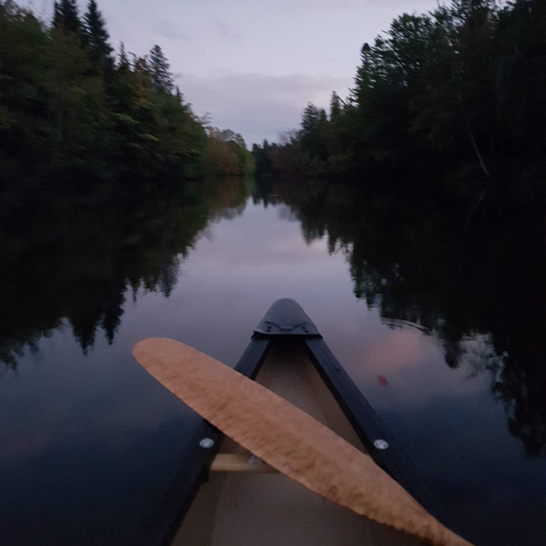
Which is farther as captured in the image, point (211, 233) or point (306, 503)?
point (211, 233)

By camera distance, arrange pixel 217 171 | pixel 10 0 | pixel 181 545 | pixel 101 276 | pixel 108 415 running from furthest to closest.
pixel 217 171 → pixel 10 0 → pixel 101 276 → pixel 108 415 → pixel 181 545

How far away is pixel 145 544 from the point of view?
138cm

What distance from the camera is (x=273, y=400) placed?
213cm

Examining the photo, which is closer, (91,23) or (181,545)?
(181,545)

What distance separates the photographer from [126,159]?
30.0 m

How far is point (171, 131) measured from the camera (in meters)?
35.1

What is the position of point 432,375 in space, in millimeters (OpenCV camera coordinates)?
(1312, 844, 3633)

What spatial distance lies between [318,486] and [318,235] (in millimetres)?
9205

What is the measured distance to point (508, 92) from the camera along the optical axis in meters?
14.6

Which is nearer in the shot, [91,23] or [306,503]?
[306,503]

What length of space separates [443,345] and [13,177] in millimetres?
18995

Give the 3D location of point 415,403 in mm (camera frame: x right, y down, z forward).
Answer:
(1037, 948, 3223)

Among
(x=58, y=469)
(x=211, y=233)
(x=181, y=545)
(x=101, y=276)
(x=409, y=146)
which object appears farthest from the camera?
(x=409, y=146)

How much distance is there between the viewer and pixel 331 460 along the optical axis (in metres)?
1.71

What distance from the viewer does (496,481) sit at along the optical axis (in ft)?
7.98

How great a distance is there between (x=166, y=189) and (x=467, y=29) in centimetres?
1743

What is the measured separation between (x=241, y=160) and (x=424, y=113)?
57.5 meters

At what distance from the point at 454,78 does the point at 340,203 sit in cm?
749

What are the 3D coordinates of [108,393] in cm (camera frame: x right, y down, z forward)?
(-123, 90, 329)

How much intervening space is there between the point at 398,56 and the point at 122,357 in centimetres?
2971

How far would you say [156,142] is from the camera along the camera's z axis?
32719mm

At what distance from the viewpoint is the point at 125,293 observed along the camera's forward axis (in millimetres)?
5703
